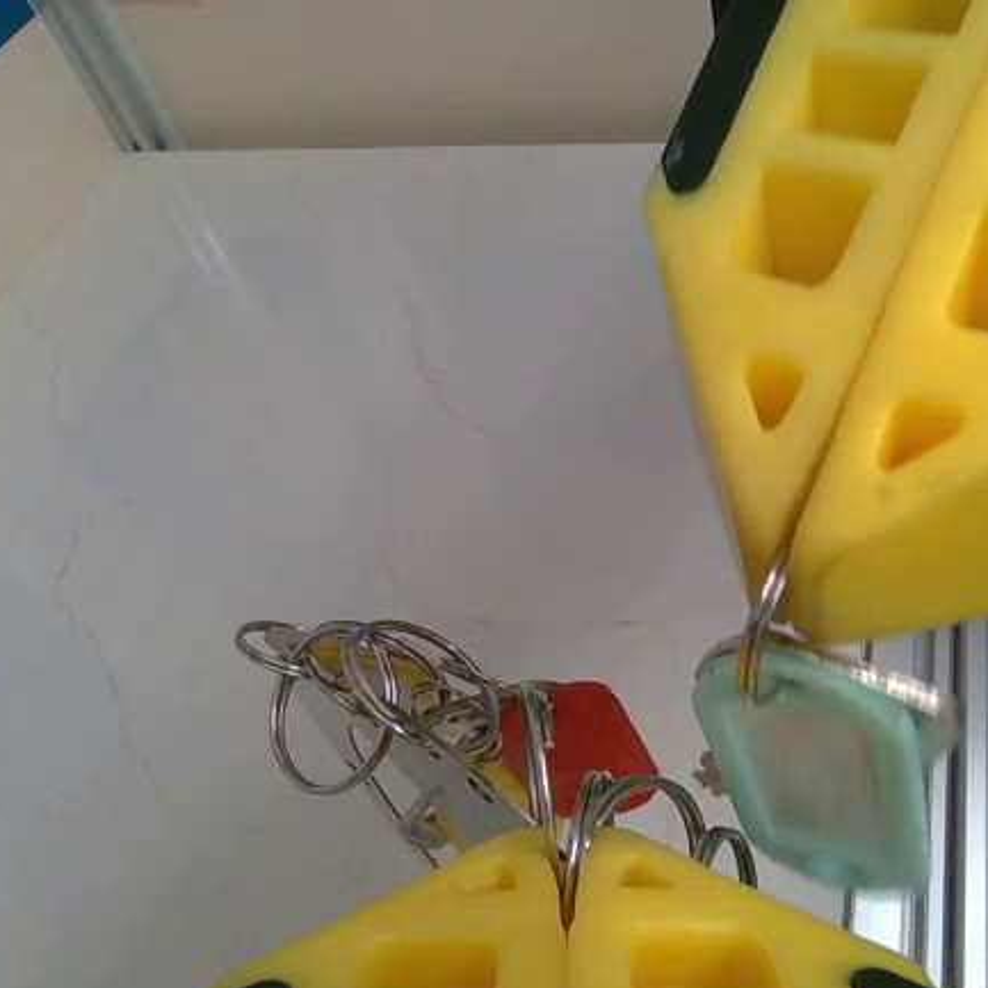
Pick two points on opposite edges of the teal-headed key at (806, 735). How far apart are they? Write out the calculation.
Actual size ≈ 2.7 cm
Endpoints: (706, 659), (927, 828)
Apparent size = √((927 - 706)² + (828 - 659)²) = 278 px
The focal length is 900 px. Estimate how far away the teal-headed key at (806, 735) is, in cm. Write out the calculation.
Distance from the camera = focal length · actual size / apparent size = 900 · 2.7 / 278 = 8.7 cm
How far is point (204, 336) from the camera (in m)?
0.663
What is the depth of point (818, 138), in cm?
7.8
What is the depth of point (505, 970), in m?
0.068
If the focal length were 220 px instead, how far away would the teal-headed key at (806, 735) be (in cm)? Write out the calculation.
Distance from the camera = focal length · actual size / apparent size = 220 · 2.7 / 278 = 2.1 cm
